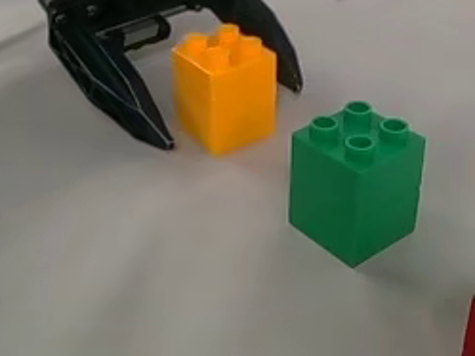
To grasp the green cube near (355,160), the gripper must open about four centimetres.
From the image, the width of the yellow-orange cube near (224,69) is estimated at four centimetres.
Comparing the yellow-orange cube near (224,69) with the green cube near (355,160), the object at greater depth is the yellow-orange cube.
